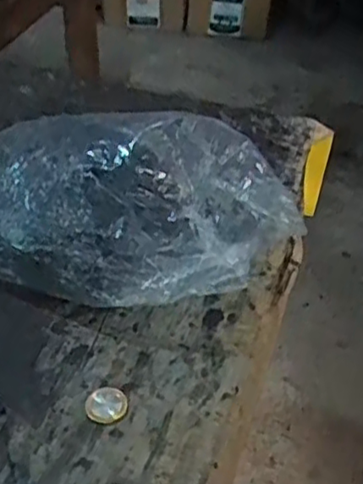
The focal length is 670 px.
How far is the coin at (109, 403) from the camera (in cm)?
47.2
